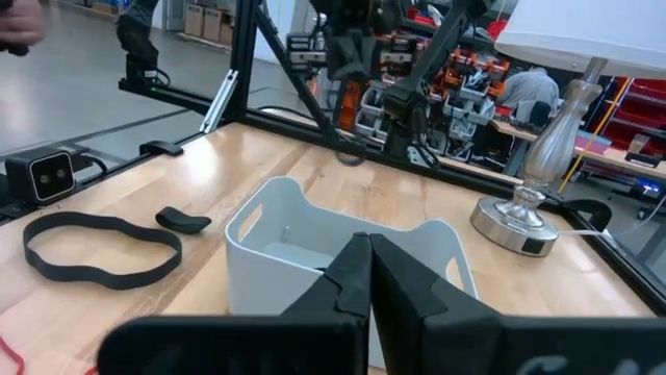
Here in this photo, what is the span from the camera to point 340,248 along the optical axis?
0.370 meters

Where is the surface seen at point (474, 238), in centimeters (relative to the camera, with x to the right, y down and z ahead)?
(21.0, 7.2, 50.4)

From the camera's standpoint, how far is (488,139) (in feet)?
7.441

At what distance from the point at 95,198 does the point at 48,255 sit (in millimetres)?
100

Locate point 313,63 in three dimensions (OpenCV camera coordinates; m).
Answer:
(-0.030, -0.183, 0.483)

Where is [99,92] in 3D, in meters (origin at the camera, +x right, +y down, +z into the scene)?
(-2.197, -0.915, 3.114)

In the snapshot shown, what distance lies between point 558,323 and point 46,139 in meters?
2.840

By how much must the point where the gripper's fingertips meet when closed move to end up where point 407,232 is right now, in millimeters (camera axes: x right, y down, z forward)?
(66, 26, 244)

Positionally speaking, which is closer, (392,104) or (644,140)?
(392,104)

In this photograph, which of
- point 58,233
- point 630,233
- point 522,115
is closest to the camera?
point 58,233

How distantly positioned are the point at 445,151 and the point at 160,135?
212.3 centimetres

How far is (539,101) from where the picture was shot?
2.157m

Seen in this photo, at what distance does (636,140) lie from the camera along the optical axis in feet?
7.754

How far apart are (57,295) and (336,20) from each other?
42.0 cm

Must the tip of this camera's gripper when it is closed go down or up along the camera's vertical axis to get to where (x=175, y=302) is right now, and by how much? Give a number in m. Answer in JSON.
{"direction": "down", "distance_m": 0.074}

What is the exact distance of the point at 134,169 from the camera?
0.451 metres

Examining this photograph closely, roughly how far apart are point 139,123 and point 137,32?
7.707 feet

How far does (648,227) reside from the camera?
9.926 feet

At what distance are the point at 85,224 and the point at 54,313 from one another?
0.362 ft

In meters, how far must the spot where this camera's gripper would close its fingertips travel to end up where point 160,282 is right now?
0.252

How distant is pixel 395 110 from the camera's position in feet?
2.150

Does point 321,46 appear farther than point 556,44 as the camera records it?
Yes

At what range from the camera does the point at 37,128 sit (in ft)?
7.295

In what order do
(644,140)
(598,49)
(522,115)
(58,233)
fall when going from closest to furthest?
(58,233), (598,49), (522,115), (644,140)

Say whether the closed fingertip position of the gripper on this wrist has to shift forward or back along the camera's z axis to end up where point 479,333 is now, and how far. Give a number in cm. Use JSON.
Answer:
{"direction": "back", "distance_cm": 7.1}

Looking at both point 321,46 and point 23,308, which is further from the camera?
point 321,46

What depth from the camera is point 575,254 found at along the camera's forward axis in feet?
1.747
